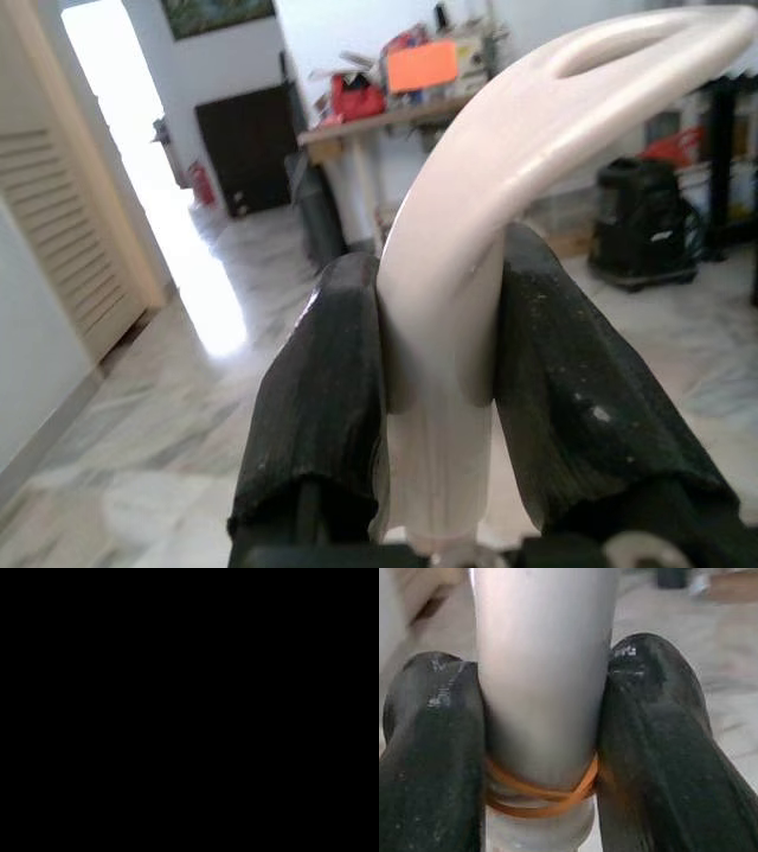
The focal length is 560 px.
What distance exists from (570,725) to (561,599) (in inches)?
0.81

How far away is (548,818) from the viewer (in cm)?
9.8

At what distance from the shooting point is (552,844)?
0.111 metres

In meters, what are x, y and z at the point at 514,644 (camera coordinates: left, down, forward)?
(0.008, -0.009, 0.078)

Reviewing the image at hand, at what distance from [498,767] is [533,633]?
0.024 meters

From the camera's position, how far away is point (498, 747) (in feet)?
0.289

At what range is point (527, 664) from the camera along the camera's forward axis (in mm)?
79

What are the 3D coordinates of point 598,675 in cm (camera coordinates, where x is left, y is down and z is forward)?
(-0.4, -0.5, 8.5)

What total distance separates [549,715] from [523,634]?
1.3 cm

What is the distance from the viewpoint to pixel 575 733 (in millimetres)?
88

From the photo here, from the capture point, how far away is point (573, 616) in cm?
7.6

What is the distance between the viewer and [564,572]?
72mm

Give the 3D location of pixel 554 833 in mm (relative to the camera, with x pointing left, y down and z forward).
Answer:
(3, 23, 107)

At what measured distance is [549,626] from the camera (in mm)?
76

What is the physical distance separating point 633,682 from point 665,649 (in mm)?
21

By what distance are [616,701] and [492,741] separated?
2.1cm

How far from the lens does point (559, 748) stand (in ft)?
0.284
